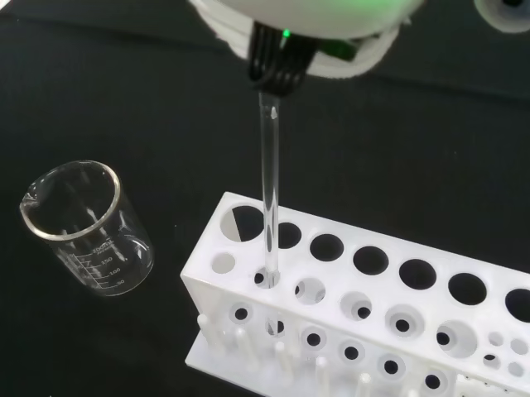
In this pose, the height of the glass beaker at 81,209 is 9.8 cm.
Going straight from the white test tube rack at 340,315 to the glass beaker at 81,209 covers 22.7 cm.
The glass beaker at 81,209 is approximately 6.6 cm in width.
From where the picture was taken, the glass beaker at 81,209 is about 40.5 cm away.
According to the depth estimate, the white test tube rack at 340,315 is 30.0 cm from the camera.
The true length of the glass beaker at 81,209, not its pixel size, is 11.3 cm.
